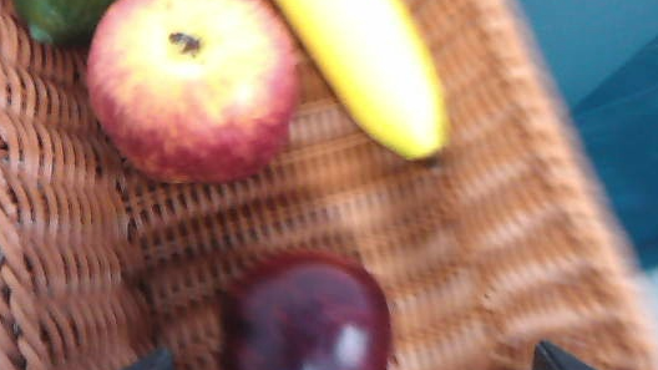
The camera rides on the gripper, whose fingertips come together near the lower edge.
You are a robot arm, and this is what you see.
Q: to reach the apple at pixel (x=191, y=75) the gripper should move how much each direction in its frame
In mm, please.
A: Move 51 millimetres to the left, 53 millimetres up and 74 millimetres forward.
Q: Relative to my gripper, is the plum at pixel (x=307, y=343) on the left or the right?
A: Should be left.
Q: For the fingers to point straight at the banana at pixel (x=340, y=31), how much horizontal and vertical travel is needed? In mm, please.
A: Just 7 millimetres to the left and 64 millimetres up.
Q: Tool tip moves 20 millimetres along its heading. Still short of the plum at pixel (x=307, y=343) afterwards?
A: yes
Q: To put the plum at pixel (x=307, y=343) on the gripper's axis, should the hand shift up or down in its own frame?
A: To aim directly at the plum at pixel (x=307, y=343), the end effector must shift, in its own frame, down.
